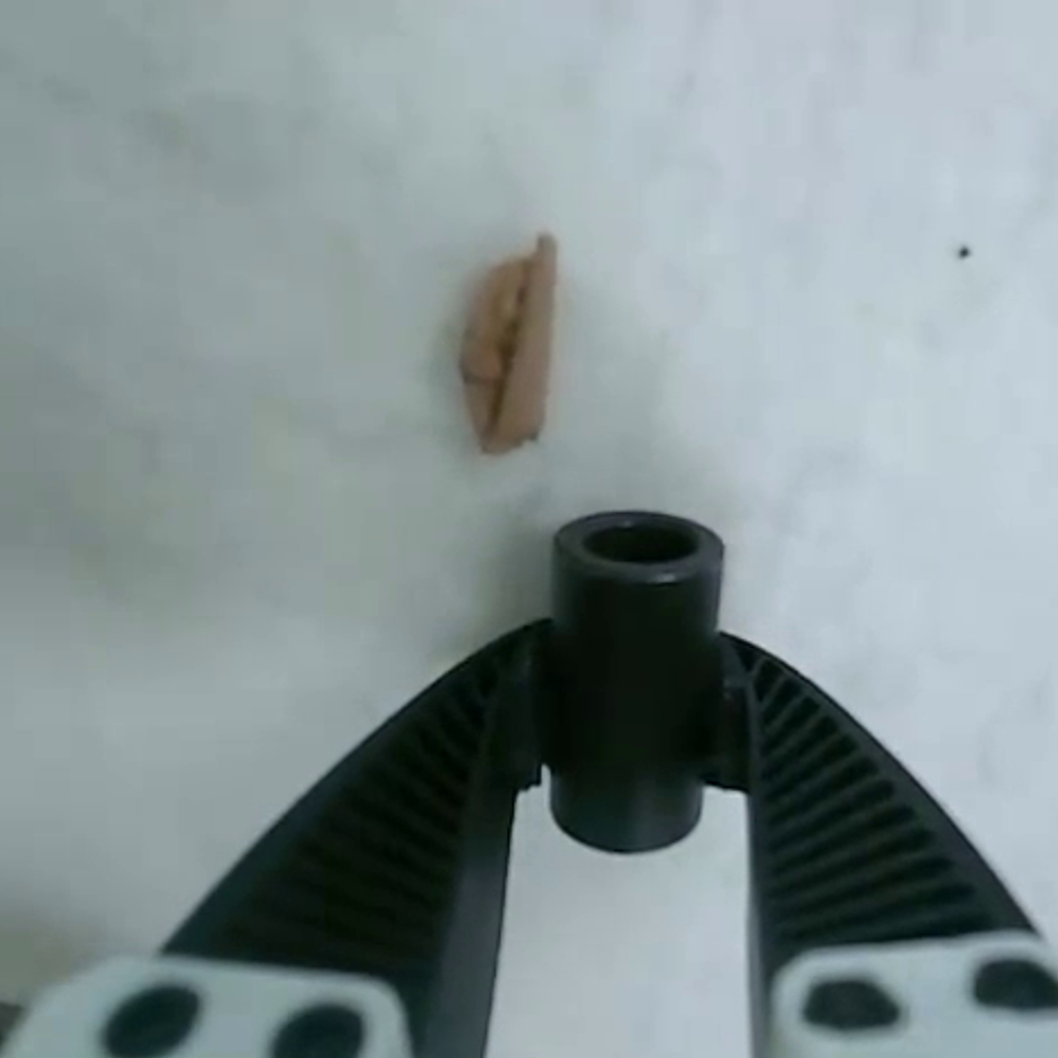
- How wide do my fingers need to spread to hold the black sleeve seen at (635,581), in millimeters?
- 19mm.
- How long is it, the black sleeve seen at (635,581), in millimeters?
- 39mm.
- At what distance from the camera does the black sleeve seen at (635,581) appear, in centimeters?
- 10.5cm.
